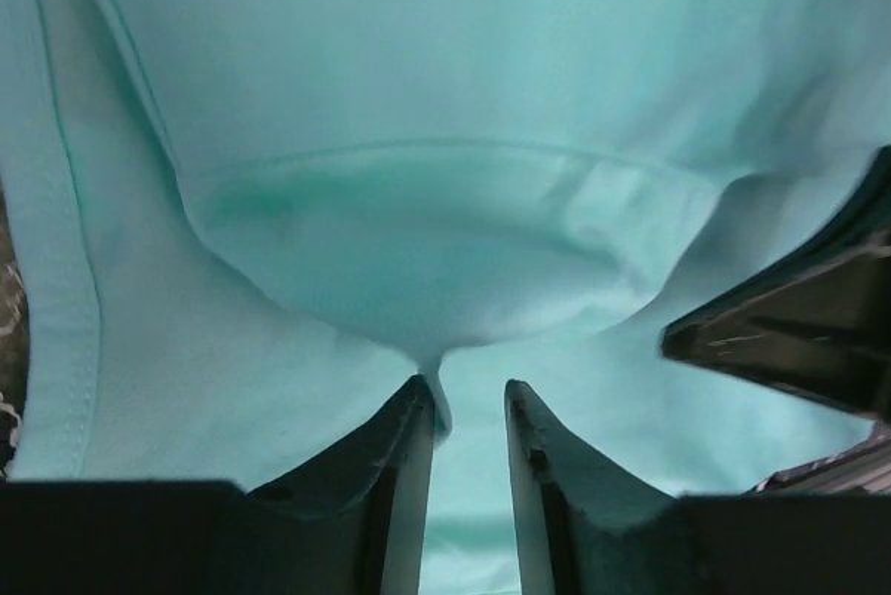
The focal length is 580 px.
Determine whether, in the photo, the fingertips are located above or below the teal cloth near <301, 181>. Below.
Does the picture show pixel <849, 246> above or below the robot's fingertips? Above.
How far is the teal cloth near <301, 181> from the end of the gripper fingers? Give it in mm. 74 mm.
